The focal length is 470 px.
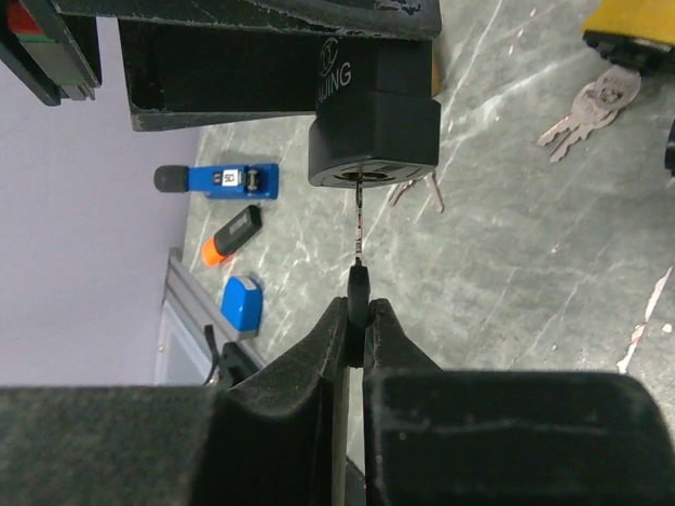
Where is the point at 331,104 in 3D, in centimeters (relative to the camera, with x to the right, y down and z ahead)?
(-0.2, -4.1, 13.0)

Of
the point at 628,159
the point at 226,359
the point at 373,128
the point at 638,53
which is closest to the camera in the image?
the point at 373,128

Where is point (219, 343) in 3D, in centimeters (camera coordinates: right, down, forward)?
(-12.6, 9.8, 52.1)

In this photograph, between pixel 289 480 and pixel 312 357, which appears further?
pixel 312 357

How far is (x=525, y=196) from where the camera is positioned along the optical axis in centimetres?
23.2

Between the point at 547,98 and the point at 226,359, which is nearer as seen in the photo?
the point at 547,98

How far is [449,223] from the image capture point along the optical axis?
0.891 feet

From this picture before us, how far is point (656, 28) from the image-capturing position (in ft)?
0.512

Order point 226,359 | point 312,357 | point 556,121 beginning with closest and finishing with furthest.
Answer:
point 312,357 < point 556,121 < point 226,359

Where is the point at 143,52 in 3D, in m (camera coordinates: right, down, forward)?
(-0.059, -0.062, 0.149)

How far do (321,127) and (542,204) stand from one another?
5.51 inches

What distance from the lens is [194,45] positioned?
0.151 m

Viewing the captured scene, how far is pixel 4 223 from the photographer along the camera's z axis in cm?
51.5

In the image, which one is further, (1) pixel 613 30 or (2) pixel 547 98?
(2) pixel 547 98

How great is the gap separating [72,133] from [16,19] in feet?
1.551

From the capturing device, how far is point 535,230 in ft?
0.748

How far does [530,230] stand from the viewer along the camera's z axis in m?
0.230

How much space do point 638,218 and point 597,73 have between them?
0.226 ft

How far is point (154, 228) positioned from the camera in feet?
1.991

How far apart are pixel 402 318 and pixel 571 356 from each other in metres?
0.115

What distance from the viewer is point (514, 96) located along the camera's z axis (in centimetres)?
23.6

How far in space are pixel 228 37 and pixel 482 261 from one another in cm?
17.0

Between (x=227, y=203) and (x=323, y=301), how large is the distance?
0.638 ft
